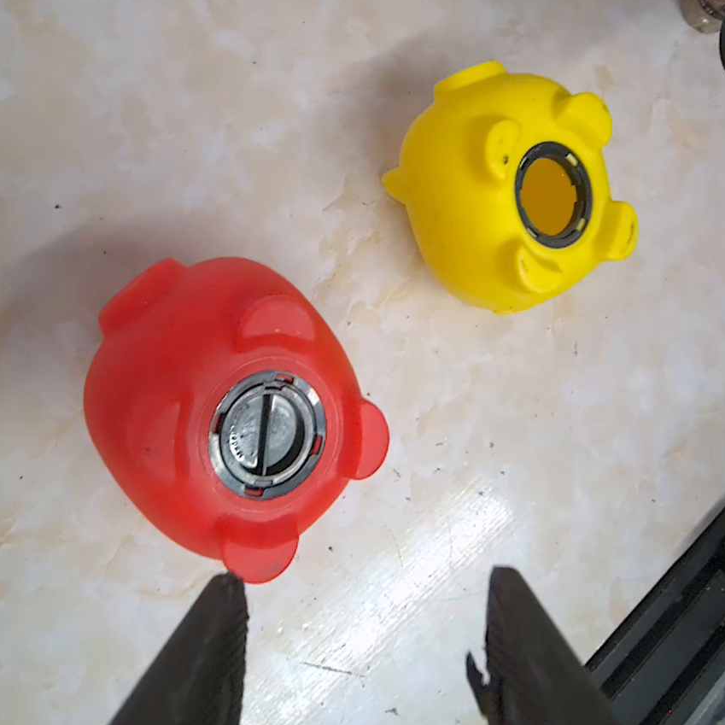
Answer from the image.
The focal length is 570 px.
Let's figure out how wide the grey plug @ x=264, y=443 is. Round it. 4 centimetres
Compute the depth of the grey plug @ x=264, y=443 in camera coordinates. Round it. 22 centimetres
